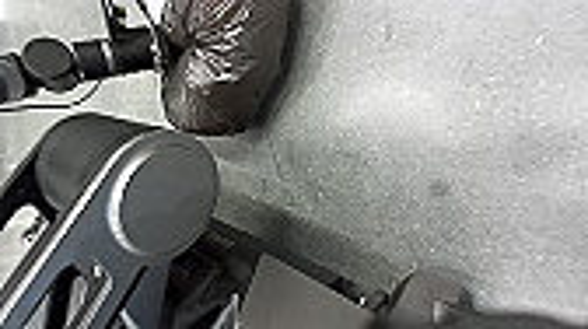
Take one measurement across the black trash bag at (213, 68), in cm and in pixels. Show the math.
True span ≈ 17.3 cm
Endpoints: (166, 68), (278, 68)
Span in pixels = 278 - 166 = 112 px
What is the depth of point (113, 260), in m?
0.27
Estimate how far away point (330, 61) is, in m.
0.48
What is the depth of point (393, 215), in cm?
44.0
